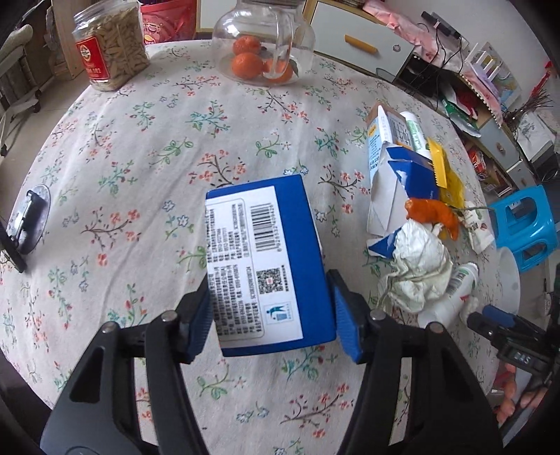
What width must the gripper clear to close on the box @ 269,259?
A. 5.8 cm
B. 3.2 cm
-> A. 5.8 cm
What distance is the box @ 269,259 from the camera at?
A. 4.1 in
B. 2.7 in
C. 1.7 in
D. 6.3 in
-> A. 4.1 in
